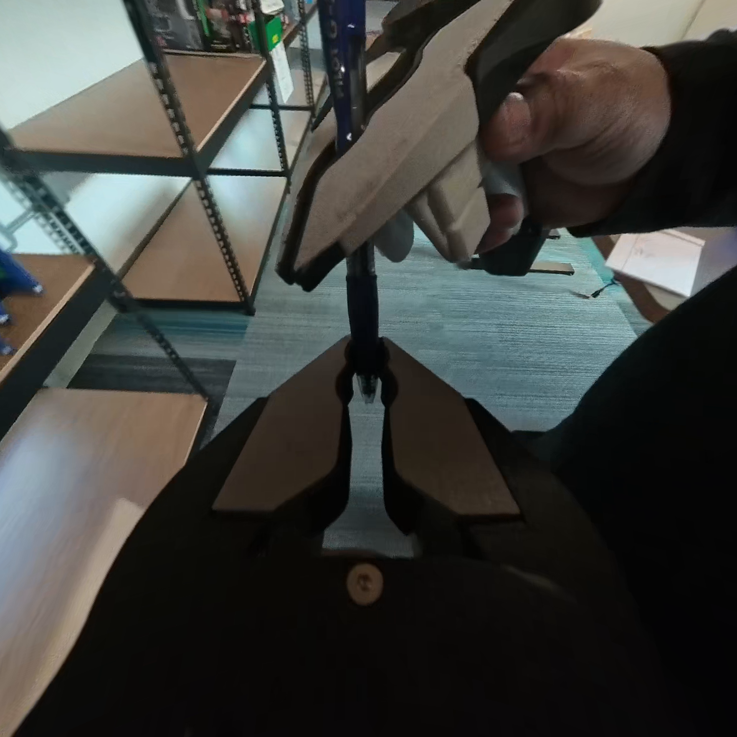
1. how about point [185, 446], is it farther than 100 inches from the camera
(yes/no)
No.
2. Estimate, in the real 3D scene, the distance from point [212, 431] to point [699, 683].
That's roughly 48.4 inches.
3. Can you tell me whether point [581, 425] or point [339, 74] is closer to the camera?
The nearer one is point [339, 74].
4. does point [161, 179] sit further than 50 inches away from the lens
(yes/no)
Yes.
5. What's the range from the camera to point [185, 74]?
56.1 inches or so.
